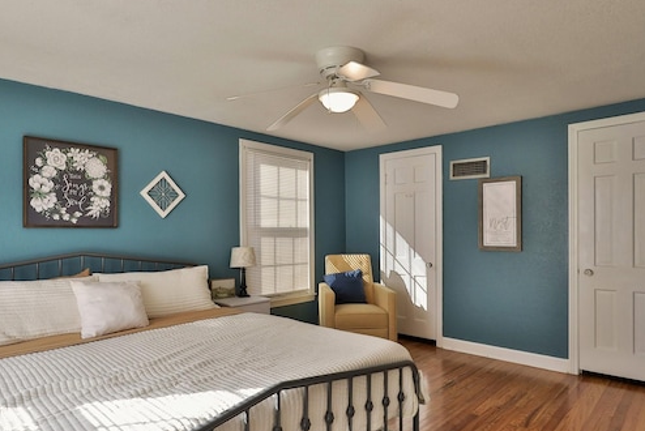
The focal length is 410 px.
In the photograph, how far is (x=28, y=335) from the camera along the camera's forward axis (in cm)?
223

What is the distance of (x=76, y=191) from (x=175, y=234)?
0.93 m

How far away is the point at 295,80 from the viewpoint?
116 inches

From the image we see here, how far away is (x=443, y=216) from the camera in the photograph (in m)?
4.72

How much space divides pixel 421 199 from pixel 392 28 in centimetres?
290

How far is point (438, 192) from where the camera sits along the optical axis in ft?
15.6

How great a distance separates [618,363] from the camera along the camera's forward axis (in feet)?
12.1

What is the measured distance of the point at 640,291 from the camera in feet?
11.7

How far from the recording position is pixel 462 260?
15.0ft

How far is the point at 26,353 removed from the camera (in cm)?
205

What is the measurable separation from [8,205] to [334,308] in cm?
296

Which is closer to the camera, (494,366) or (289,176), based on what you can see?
(494,366)

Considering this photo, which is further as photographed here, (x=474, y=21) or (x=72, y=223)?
(x=72, y=223)

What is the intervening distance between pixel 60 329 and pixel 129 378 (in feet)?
3.17

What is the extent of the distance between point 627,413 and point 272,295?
3.21 metres

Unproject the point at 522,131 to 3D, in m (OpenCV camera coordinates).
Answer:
(1.98, -0.83, 4.20)

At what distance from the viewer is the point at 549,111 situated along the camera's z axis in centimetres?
391

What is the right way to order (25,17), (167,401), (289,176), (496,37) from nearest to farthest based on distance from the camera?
1. (167,401)
2. (25,17)
3. (496,37)
4. (289,176)

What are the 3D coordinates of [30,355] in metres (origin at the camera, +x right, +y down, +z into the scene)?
(-1.53, 0.74, 2.02)

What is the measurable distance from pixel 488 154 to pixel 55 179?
405 centimetres

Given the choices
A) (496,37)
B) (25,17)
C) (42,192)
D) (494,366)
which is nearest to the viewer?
(25,17)

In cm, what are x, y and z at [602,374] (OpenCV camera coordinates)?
(249, 142, 376)

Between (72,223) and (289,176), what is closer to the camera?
(72,223)
